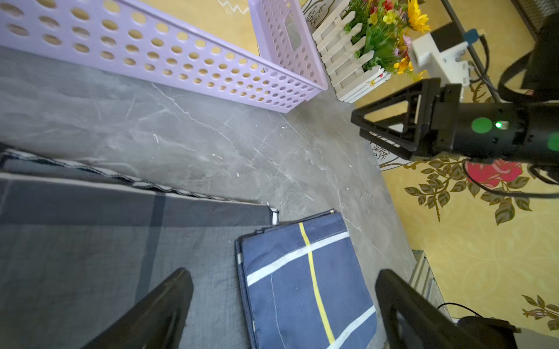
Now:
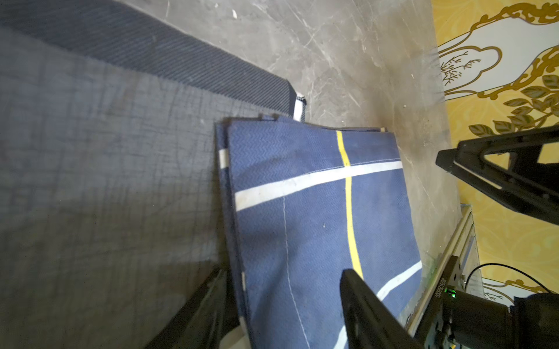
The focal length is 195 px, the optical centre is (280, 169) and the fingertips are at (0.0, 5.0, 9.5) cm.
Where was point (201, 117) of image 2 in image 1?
[229, 239]
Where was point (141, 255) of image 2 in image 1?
[204, 317]
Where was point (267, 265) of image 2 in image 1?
[265, 316]
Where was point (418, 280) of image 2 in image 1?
[374, 322]
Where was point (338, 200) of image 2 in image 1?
[304, 269]
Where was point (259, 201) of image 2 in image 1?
[258, 279]
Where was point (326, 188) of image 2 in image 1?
[296, 262]
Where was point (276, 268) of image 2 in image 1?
[270, 318]
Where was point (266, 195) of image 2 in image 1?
[261, 274]
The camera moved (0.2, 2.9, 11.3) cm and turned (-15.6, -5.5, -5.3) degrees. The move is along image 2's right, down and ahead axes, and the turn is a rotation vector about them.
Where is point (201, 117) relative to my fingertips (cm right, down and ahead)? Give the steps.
In image 1: (229, 239)
Lens distortion: small, but non-square pixels can throw off triangulation
Depth by eye ≈ 9.1 cm
Right of the camera = (x - centre x) × depth / focal length = (201 - 280) × 9.1 / 195 = -3.7 cm
Down from the camera = (y - centre y) × depth / focal length = (117 - 169) × 9.1 / 195 = -2.4 cm
Offset = (right, down, depth) - fingertips = (-3.7, -2.4, 9.1) - (0.0, 5.0, 9.5) = (-3.7, -7.4, -0.4) cm
If I closed now, would that point be between the fingertips? no
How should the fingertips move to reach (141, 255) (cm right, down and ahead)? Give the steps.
In image 1: (204, 317)
Lens distortion: small
With the camera's turn undone = (204, 317) rotated by (15.6, 5.5, 5.3) degrees = (225, 238)
Parallax in x = 225 - 141 = 84 px
Pixels from centre = 225 - 280 = -55 px
Depth = (focal length × move right - pixels from centre × move ahead) / parallax = (195 × 0.2 - (-55) × 11.3) / 84 = (39 - (-621.5)) / 84 = 660.5 / 84 = 7.9 cm
Right of the camera ≈ -5.6 cm
Down from the camera ≈ 3.3 cm
Offset = (right, down, depth) - fingertips = (-5.6, 3.3, 7.9) - (0.0, 5.0, 9.5) = (-5.6, -1.7, -1.6) cm
If I closed now, would that point be between the fingertips? no
